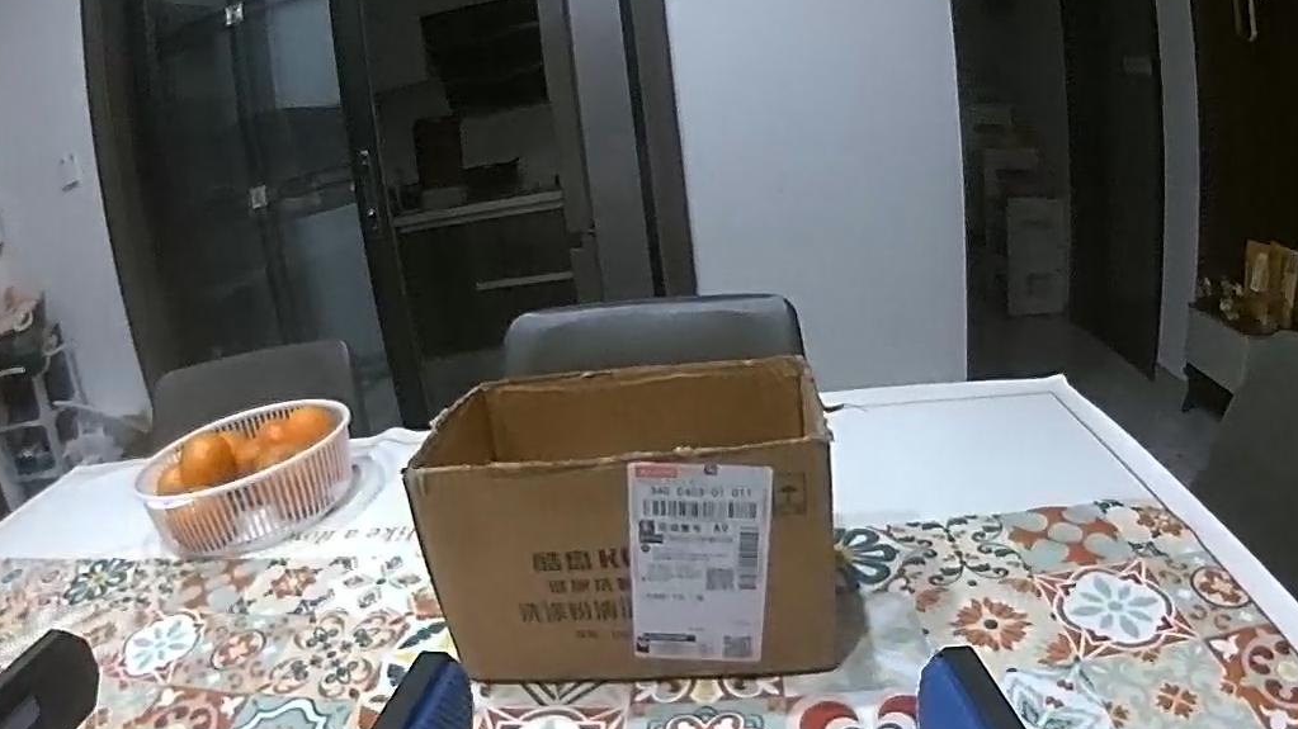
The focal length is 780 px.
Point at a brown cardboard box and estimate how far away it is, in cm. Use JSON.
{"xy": [515, 490], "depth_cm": 40.0}
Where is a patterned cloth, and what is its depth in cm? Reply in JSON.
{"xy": [1114, 633], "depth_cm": 42.9}
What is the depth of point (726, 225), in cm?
156.5
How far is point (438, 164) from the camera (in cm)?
362.0
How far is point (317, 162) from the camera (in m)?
1.655
